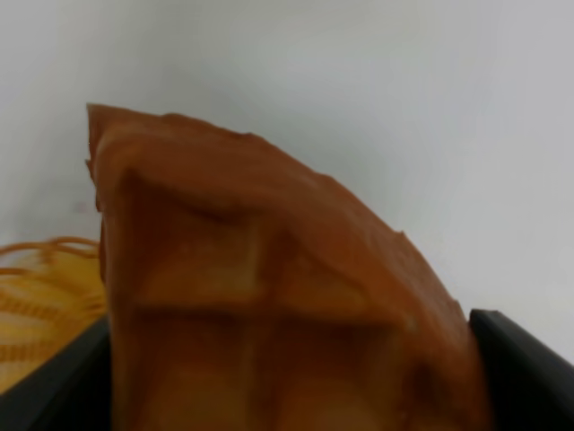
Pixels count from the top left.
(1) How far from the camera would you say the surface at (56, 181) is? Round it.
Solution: approximately 26 centimeters
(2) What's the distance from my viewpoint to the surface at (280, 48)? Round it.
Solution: approximately 25 centimeters
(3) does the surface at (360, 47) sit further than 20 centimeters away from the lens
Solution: yes
